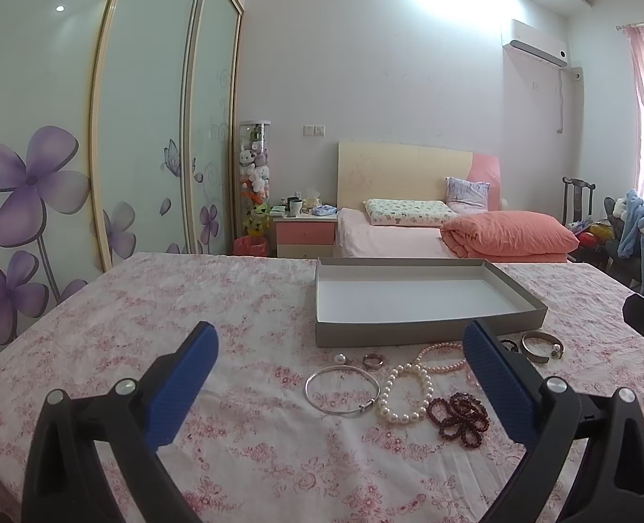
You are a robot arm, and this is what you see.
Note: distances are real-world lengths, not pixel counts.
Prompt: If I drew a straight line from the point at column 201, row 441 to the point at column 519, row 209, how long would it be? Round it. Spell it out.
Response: Three hundred thirteen centimetres.

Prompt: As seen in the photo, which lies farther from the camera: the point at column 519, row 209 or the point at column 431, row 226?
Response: The point at column 519, row 209.

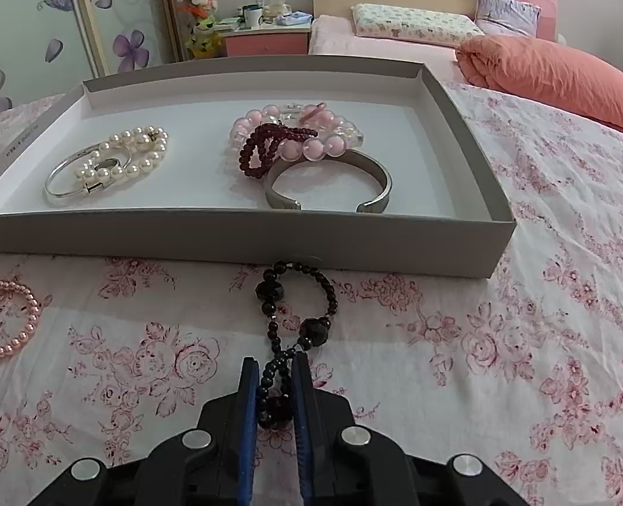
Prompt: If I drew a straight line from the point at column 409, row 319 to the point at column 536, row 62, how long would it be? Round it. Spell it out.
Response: One hundred fourteen centimetres.

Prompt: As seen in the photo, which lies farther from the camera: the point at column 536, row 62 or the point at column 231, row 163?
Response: The point at column 536, row 62.

